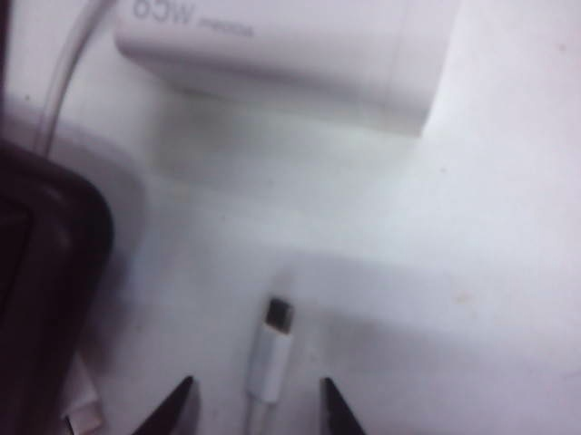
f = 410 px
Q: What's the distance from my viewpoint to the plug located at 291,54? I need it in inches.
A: Looks like 3.1 in.
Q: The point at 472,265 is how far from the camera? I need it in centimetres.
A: Estimated at 10.0 cm.
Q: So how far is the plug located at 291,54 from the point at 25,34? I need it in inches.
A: Best guess: 3.8 in.
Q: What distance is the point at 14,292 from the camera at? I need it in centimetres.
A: The point at 14,292 sits about 8.9 cm away.
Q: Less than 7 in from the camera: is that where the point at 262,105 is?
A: yes
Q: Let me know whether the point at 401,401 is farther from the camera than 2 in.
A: yes
